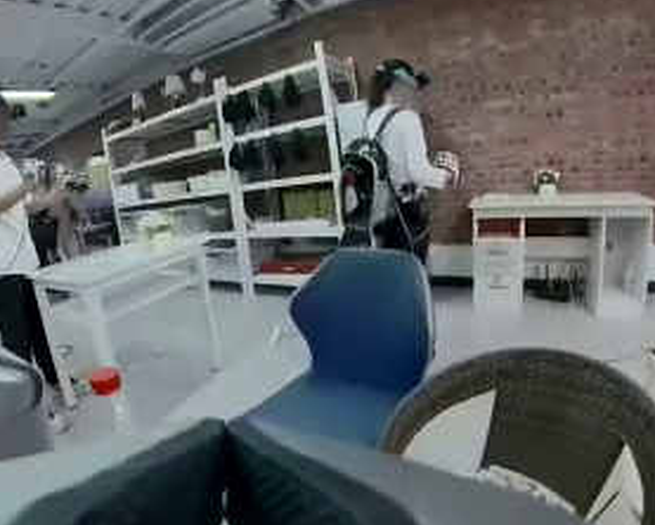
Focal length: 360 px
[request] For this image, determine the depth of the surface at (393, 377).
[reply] It's 97.8 centimeters away.
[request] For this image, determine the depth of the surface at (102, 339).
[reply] It's 122.4 centimeters away.
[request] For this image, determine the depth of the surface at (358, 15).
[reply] It's 274.4 centimeters away.
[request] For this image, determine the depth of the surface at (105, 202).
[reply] It's 413.2 centimeters away.
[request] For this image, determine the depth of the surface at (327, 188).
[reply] It's 297.5 centimeters away.
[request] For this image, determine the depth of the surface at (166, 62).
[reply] It's 347.2 centimeters away.
